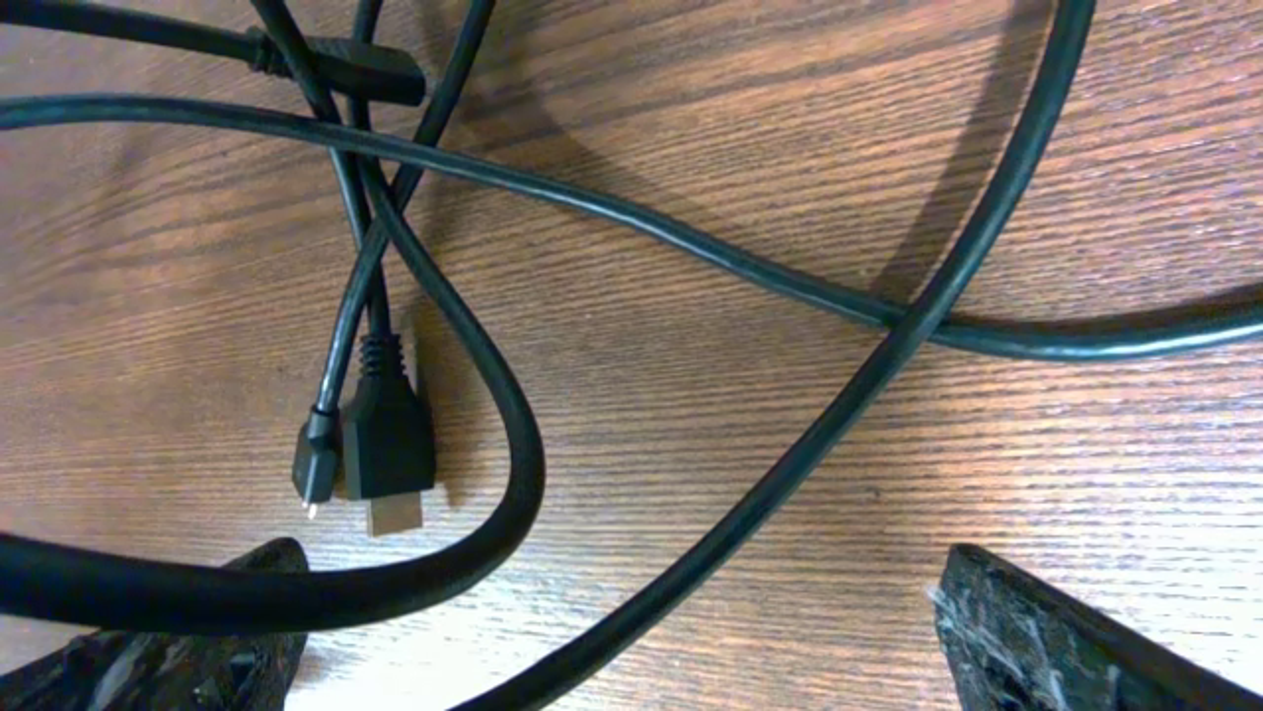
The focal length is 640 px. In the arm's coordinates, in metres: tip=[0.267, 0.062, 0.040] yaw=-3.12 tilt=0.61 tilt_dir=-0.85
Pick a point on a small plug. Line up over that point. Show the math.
Small plug: pixel (316, 471)
Where the gripper would land: (721, 517)
Error right in the picture ≈ -0.114 m
Error up in the picture ≈ 0.003 m
Picture right, in the arm's axes = (cos(yaw), sin(yaw)) = (cos(-3.12), sin(-3.12)) = (-1.000, -0.022)
Picture up, in the arm's axes = (-sin(yaw), cos(yaw)) = (0.022, -1.000)
Move = error right × picture right + error up × picture up = -0.114 × (-1.000, -0.022) + 0.003 × (0.022, -1.000) = (0.114, 0.000) m
Goal = tip + move = (0.267, 0.062) + (0.114, 0.000) = (0.381, 0.062) m
Distance to move = √(0.114² + 0.000²) = 0.114 m
Lined up before the move (within 0.02 m)? 0.114 ≥ 0.02, so no
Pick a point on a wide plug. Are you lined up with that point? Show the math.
Wide plug: pixel (389, 449)
Where the gripper would land: (721, 517)
Error right in the picture ≈ -0.085 m
Error up in the picture ≈ 0.011 m
Picture right, in the arm's axes = (cos(yaw), sin(yaw)) = (cos(-3.12), sin(-3.12)) = (-1.000, -0.022)
Picture up, in the arm's axes = (-sin(yaw), cos(yaw)) = (0.022, -1.000)
Move = error right × picture right + error up × picture up = -0.085 × (-1.000, -0.022) + 0.011 × (0.022, -1.000) = (0.085, -0.009) m
Goal = tip + move = (0.267, 0.062) + (0.085, -0.009) = (0.352, 0.053) m
Distance to move = √(0.085² + (-0.009)²) = 0.085 m
Lined up (within 0.02 m)? 0.085 ≥ 0.02, so no
